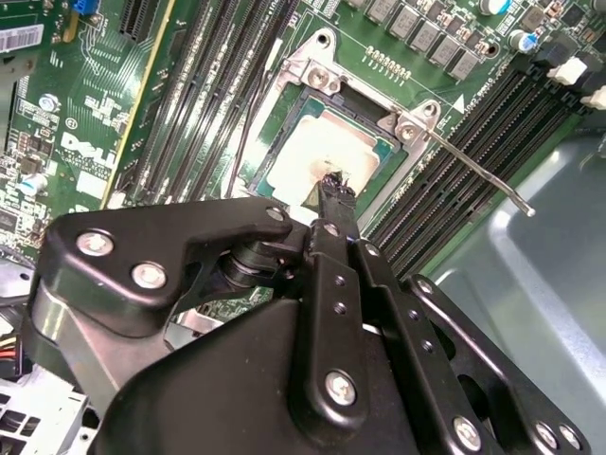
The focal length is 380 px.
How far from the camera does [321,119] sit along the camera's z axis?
6.42 inches

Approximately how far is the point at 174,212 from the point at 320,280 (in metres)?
0.04

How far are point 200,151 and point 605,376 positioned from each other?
0.585ft

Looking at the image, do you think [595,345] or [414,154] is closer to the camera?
[595,345]

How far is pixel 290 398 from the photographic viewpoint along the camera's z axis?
6.4cm

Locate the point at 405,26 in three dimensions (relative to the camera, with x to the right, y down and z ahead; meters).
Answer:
(0.040, -0.076, 0.142)

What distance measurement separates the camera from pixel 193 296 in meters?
0.10

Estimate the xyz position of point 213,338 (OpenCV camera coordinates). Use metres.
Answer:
(-0.016, 0.021, 0.069)

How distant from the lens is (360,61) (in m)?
0.15

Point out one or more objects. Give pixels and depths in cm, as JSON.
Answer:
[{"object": "cpu", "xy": [317, 153], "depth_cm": 17.0}]

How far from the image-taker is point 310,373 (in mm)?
63

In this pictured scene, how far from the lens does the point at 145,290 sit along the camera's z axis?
2.59 inches

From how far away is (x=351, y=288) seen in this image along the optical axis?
94 mm

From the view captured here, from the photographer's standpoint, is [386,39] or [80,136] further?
[80,136]

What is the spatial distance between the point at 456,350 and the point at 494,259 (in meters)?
0.10

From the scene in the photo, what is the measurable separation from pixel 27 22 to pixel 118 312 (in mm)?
109

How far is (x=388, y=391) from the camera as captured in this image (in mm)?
77

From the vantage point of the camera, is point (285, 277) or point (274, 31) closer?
point (285, 277)
